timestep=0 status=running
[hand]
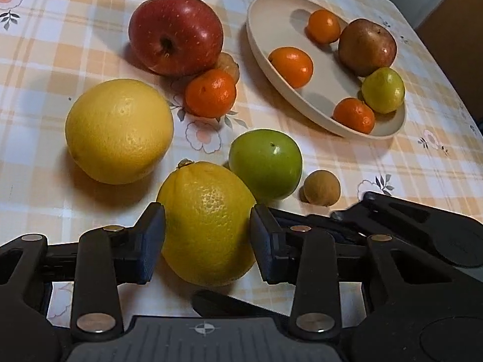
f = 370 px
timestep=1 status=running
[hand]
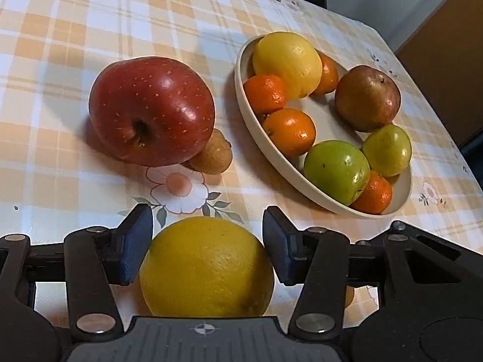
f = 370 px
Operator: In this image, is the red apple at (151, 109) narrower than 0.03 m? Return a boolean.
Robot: False
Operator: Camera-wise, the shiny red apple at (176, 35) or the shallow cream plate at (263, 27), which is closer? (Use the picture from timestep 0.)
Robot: The shiny red apple
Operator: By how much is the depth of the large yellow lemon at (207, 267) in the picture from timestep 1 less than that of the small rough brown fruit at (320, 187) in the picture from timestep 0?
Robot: 0.133 m
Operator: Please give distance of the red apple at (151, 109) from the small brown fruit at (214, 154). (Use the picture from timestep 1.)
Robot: About 0.056 m
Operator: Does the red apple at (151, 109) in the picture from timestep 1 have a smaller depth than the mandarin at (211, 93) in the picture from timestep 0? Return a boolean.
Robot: True
